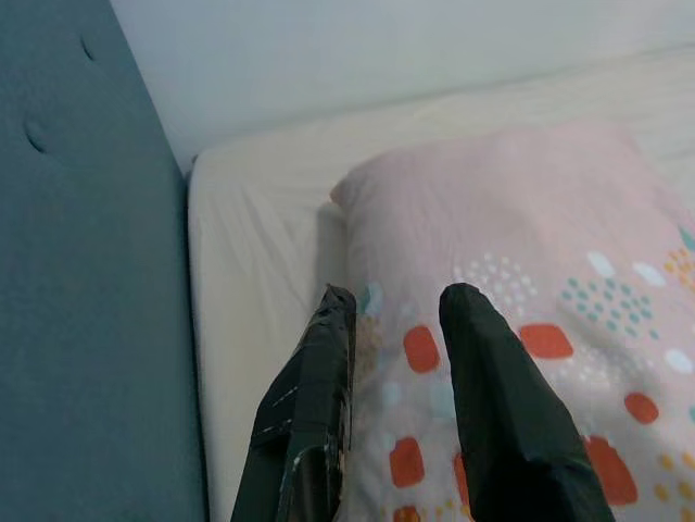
camera to pixel <130, 16> distance pls
a. 961 mm b. 640 mm c. 426 mm
b.
Now determine: pixel <644, 239> or pixel <357, 464>, which is farther from the camera?
a. pixel <644, 239> b. pixel <357, 464>
a.
How much extra depth does pixel <470, 21> have over pixel <136, 296>?
a. 410 mm b. 279 mm c. 604 mm d. 889 mm
a.
